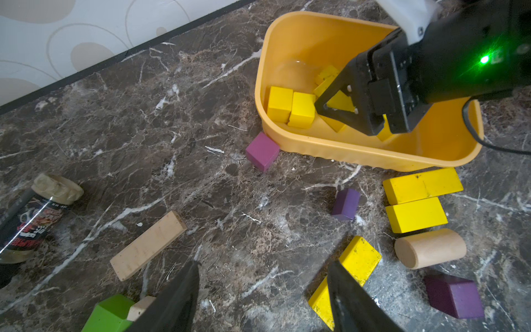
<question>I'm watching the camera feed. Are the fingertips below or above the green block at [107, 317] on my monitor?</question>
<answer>above</answer>
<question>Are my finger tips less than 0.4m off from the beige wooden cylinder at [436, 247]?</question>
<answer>yes</answer>
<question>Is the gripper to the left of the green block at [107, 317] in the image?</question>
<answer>no</answer>
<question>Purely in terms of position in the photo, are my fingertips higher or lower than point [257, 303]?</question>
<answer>higher</answer>
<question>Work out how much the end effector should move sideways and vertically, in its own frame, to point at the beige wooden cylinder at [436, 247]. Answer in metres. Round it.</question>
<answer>right by 0.18, down by 0.07</answer>
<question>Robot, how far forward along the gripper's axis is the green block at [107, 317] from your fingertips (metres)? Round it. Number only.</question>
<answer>0.03</answer>
